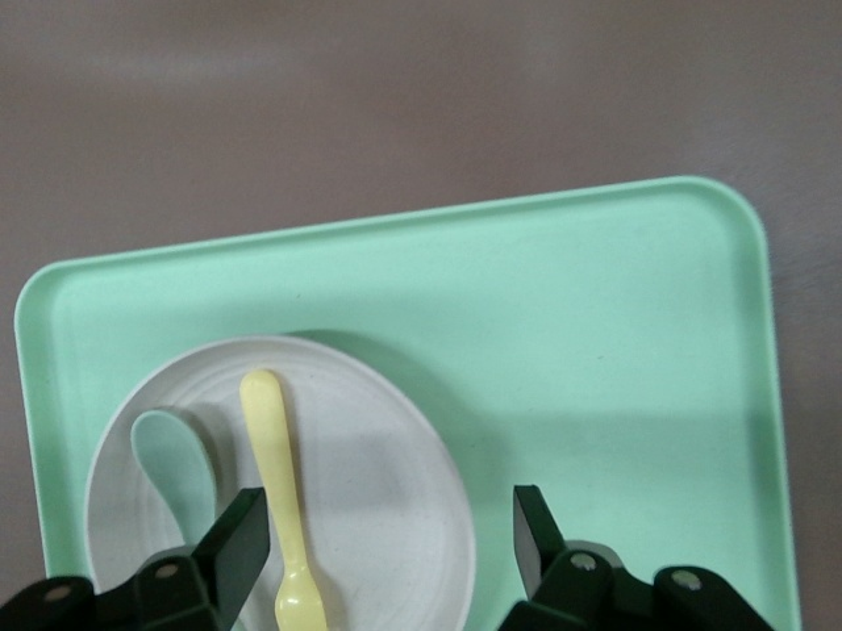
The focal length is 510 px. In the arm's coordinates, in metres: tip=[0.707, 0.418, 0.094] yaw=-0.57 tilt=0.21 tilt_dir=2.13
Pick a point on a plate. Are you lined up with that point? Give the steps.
Plate: at (382, 488)
Going straight down, the gripper lands at: (432, 437)
Error right in the picture: about -0.026 m
Error up in the picture: about -0.028 m
Picture right, in the arm's axes = (cos(yaw), sin(yaw)) = (cos(-0.57), sin(-0.57)) = (0.842, -0.540)
Picture up, in the arm's axes = (-sin(yaw), cos(yaw)) = (0.540, 0.842)
Move = error right * picture right + error up * picture up = -0.026 * (0.842, -0.540) + (-0.028) * (0.540, 0.842) = (-0.037, -0.010) m
Target = tip + move = (0.707, 0.418) + (-0.037, -0.010) = (0.670, 0.408) m
Length of the move = sqrt((-0.037)^2 + (-0.010)^2) = 0.038 m
Lined up (within 0.02 m)? 0.038 >= 0.02, so no
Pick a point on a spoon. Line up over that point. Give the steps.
Spoon: at (173, 460)
Going straight down, the gripper lands at: (432, 437)
Error right in the picture: about -0.127 m
Error up in the picture: about -0.013 m
Picture right, in the arm's axes = (cos(yaw), sin(yaw)) = (cos(-0.57), sin(-0.57)) = (0.842, -0.540)
Picture up, in the arm's axes = (-sin(yaw), cos(yaw)) = (0.540, 0.842)
Move = error right * picture right + error up * picture up = -0.127 * (0.842, -0.540) + (-0.013) * (0.540, 0.842) = (-0.114, 0.058) m
Target = tip + move = (0.707, 0.418) + (-0.114, 0.058) = (0.593, 0.476) m
Length of the move = sqrt((-0.114)^2 + 0.058^2) = 0.128 m
Lined up already (within 0.02 m)? 0.128 >= 0.02, so no
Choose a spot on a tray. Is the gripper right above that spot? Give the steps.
Tray: at (617, 342)
Going straight down, the gripper lands at: (432, 437)
Error right in the picture: about 0.087 m
Error up in the picture: about 0.045 m
Picture right, in the arm's axes = (cos(yaw), sin(yaw)) = (cos(-0.57), sin(-0.57)) = (0.842, -0.540)
Picture up, in the arm's axes = (-sin(yaw), cos(yaw)) = (0.540, 0.842)
Move = error right * picture right + error up * picture up = 0.087 * (0.842, -0.540) + 0.045 * (0.540, 0.842) = (0.098, -0.009) m
Target = tip + move = (0.707, 0.418) + (0.098, -0.009) = (0.805, 0.409) m
Length of the move = sqrt(0.098^2 + (-0.009)^2) = 0.098 m
Lined up (within 0.02 m)? 0.098 >= 0.02, so no
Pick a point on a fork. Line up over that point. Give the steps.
Fork: at (279, 488)
Going straight down, the gripper lands at: (432, 437)
Error right in the picture: about -0.076 m
Error up in the picture: about -0.027 m
Picture right, in the arm's axes = (cos(yaw), sin(yaw)) = (cos(-0.57), sin(-0.57)) = (0.842, -0.540)
Picture up, in the arm's axes = (-sin(yaw), cos(yaw)) = (0.540, 0.842)
Move = error right * picture right + error up * picture up = -0.076 * (0.842, -0.540) + (-0.027) * (0.540, 0.842) = (-0.079, 0.018) m
Target = tip + move = (0.707, 0.418) + (-0.079, 0.018) = (0.628, 0.436) m
Length of the move = sqrt((-0.079)^2 + 0.018^2) = 0.081 m
Lined up already (within 0.02 m)? 0.081 >= 0.02, so no
